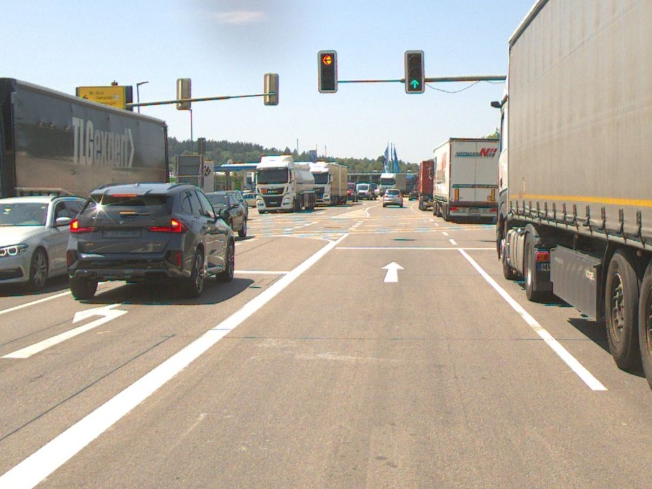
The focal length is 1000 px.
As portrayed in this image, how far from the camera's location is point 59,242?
14.5 m

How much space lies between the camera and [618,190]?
857 cm

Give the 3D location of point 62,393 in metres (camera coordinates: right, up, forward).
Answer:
(-1.98, -1.07, 7.88)

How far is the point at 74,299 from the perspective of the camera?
48.9ft

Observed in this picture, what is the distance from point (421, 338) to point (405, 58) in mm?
23014

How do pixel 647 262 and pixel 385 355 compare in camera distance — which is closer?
pixel 647 262

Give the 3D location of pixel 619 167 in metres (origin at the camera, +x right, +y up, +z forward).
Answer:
(2.54, 0.63, 8.46)

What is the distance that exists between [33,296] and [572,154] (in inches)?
352

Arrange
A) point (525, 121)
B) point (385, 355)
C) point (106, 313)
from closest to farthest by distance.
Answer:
point (385, 355) < point (106, 313) < point (525, 121)

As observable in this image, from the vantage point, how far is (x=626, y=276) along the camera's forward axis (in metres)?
8.54

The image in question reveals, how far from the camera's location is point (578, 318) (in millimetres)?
12300

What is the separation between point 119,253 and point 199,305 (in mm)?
1317

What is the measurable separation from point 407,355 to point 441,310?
3.63 metres

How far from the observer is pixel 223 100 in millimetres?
44201

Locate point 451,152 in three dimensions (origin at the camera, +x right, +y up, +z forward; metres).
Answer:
(5.97, 4.16, 47.03)

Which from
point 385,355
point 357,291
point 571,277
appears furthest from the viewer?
point 357,291

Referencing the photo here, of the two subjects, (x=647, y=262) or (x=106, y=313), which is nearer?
(x=647, y=262)

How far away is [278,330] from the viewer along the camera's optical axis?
1160 cm

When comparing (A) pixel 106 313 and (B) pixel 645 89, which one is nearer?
(B) pixel 645 89

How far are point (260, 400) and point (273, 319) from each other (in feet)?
16.1

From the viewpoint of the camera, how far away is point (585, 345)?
403 inches

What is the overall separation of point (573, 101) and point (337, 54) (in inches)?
932

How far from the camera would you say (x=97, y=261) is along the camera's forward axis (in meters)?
14.4
